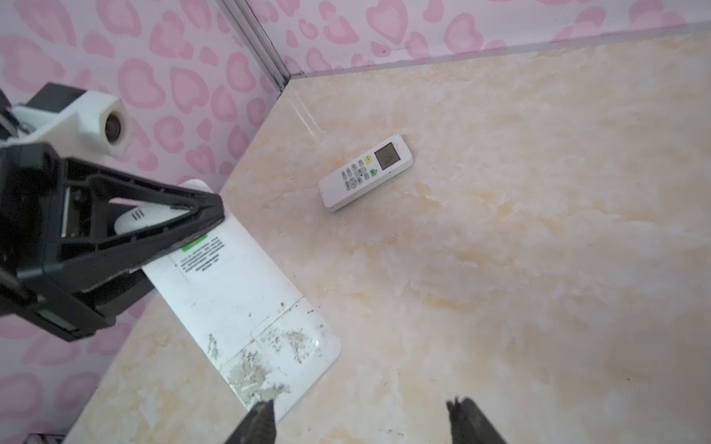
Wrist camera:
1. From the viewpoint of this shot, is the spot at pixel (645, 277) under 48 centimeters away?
yes
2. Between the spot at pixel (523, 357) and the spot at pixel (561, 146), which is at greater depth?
the spot at pixel (561, 146)
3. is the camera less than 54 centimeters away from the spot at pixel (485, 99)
yes
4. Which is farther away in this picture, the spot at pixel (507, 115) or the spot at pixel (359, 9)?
the spot at pixel (359, 9)
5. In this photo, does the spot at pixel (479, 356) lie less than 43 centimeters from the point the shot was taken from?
yes
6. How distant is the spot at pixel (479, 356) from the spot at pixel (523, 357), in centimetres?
roughly 3.5 centimeters
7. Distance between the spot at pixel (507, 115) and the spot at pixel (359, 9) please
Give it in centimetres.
roughly 31.0 centimeters
